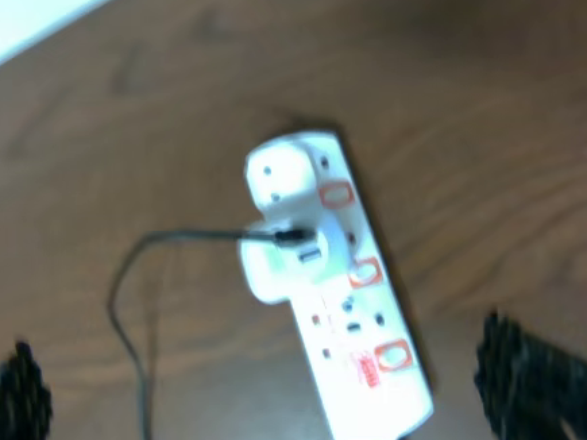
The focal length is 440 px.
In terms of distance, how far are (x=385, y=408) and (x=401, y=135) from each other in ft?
0.593

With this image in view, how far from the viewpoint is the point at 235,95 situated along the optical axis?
1.154ft

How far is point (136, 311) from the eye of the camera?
0.359 meters

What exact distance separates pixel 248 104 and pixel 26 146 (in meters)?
0.237

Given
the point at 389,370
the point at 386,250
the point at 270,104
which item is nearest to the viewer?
the point at 389,370

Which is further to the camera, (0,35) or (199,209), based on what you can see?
(0,35)

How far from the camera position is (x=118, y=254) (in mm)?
368

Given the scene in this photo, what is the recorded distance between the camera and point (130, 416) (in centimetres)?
35.2

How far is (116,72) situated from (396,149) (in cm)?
25.8

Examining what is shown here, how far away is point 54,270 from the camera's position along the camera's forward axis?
1.261 feet

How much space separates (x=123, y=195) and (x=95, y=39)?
15.6cm

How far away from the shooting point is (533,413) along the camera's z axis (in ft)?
0.266

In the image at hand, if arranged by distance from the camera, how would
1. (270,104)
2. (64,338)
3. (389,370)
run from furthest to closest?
(64,338), (270,104), (389,370)

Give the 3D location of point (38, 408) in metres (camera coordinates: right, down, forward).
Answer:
(-0.053, 0.039, 0.086)

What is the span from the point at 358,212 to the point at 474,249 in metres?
0.078

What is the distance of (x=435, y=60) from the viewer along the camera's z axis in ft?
1.034

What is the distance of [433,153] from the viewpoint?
1.019ft

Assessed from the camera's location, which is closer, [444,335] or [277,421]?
[444,335]

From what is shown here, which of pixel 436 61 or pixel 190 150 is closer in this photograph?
pixel 436 61

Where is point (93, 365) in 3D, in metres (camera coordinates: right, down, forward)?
(-0.174, 0.127, 0.366)

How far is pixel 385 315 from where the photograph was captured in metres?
0.286

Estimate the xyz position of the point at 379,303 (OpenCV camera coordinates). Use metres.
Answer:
(0.054, 0.053, 0.288)

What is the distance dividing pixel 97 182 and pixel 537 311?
35.2 cm
